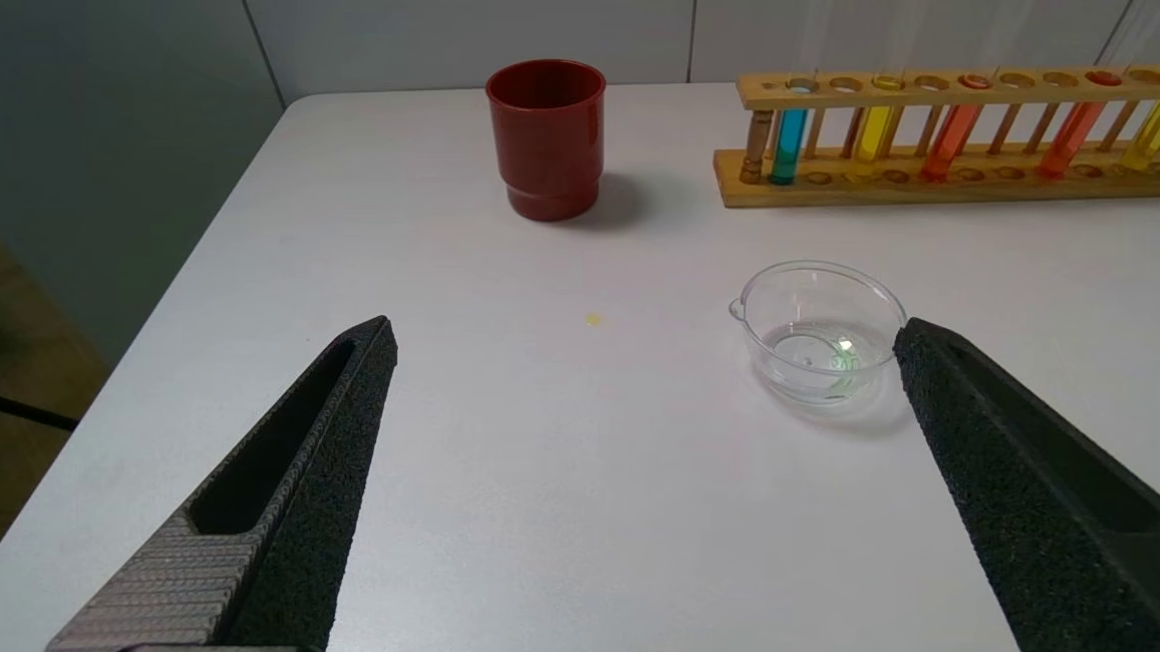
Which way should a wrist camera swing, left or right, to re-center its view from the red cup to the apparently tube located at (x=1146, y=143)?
right
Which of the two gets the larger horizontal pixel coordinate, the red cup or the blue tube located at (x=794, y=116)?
the blue tube
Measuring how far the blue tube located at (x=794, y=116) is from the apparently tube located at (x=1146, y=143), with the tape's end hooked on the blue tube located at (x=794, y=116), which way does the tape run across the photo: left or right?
right
